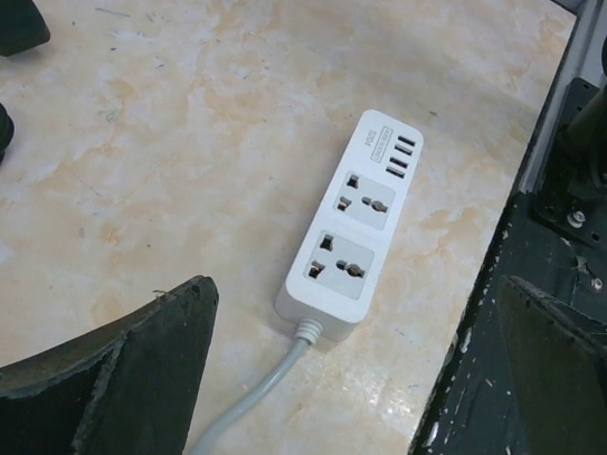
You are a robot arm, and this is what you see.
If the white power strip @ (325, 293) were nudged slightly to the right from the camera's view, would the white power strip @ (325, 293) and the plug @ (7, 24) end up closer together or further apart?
Further apart
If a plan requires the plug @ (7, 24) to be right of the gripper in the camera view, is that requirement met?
No
